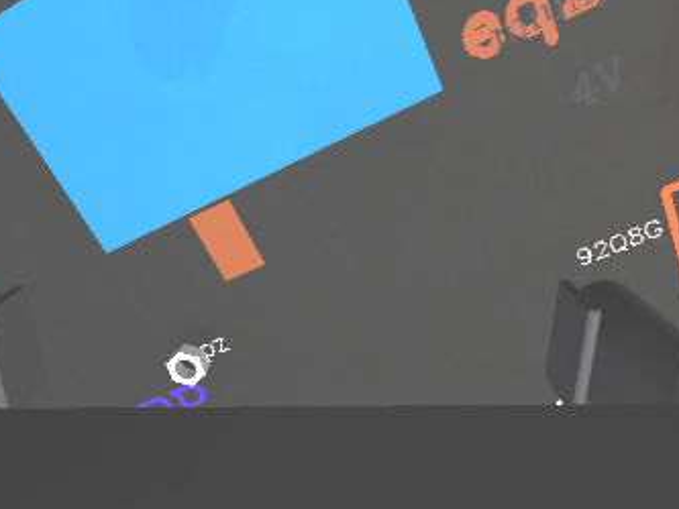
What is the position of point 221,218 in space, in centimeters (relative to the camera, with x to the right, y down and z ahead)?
(-3.0, -0.9, 14.6)

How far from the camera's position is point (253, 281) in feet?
0.497

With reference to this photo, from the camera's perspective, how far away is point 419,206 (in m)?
0.142

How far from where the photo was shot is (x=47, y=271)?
0.153 metres

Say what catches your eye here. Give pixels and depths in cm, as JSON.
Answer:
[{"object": "nut", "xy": [188, 373], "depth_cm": 16.0}]

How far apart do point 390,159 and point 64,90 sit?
79mm

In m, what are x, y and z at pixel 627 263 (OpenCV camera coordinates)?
(0.072, 0.003, 0.144)

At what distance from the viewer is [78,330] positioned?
6.28 inches

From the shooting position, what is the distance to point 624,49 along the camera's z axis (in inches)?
5.02

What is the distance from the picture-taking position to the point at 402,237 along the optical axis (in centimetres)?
14.5

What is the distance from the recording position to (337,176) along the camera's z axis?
0.140m

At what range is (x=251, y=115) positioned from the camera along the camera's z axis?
13.6 centimetres
